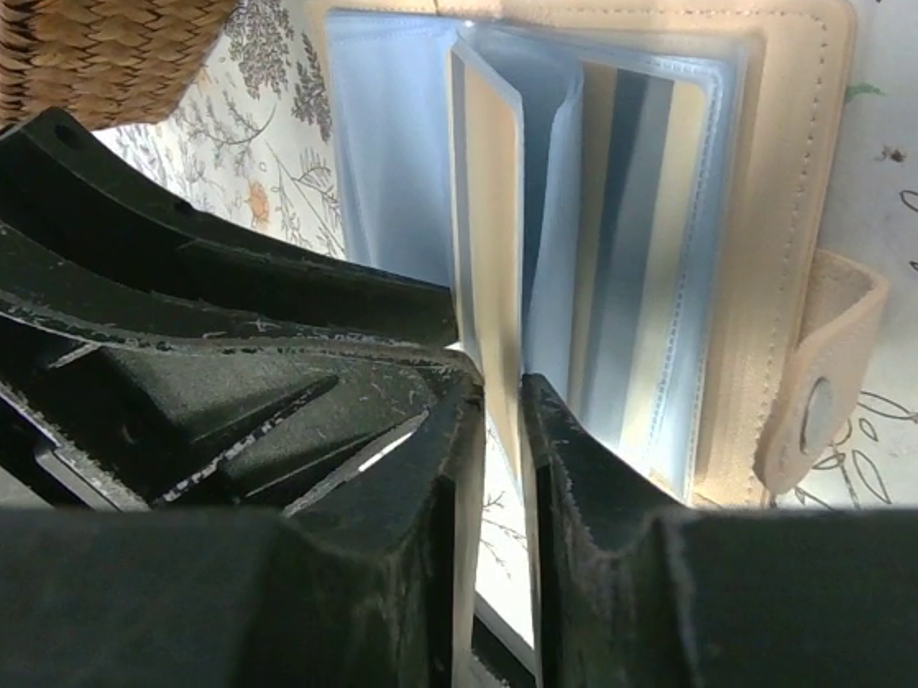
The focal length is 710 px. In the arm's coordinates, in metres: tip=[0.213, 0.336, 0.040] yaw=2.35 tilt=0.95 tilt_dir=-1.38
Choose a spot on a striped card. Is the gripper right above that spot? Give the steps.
Striped card: at (641, 214)
Spot straight below the gripper: (515, 383)
Offset right in the image ≈ 0.015 m
Offset up in the image ≈ 0.037 m
Image right, in the arm's axes = (cos(yaw), sin(yaw)) = (cos(2.35), sin(2.35)) = (-0.703, 0.711)
Image up, in the arm's axes = (-sin(yaw), cos(yaw)) = (-0.711, -0.703)
Move = offset right * image right + offset up * image up = 0.015 * (-0.703, 0.711) + 0.037 * (-0.711, -0.703) = (-0.037, -0.015) m
Target = tip + move = (0.213, 0.336) + (-0.037, -0.015) = (0.176, 0.321) m
Length of the move = sqrt((-0.037)^2 + (-0.015)^2) = 0.040 m
Lined up (within 0.02 m)? 0.040 >= 0.02, so no
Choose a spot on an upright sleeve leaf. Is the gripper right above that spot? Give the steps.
Upright sleeve leaf: at (490, 196)
Spot straight below the gripper: (515, 383)
Offset right in the image ≈ -0.010 m
Offset up in the image ≈ 0.038 m
Image right, in the arm's axes = (cos(yaw), sin(yaw)) = (cos(2.35), sin(2.35)) = (-0.703, 0.711)
Image up, in the arm's axes = (-sin(yaw), cos(yaw)) = (-0.711, -0.703)
Move = offset right * image right + offset up * image up = -0.010 * (-0.703, 0.711) + 0.038 * (-0.711, -0.703) = (-0.020, -0.034) m
Target = tip + move = (0.213, 0.336) + (-0.020, -0.034) = (0.193, 0.302) m
Length of the move = sqrt((-0.020)^2 + (-0.034)^2) = 0.039 m
Lined up (within 0.02 m)? 0.039 >= 0.02, so no
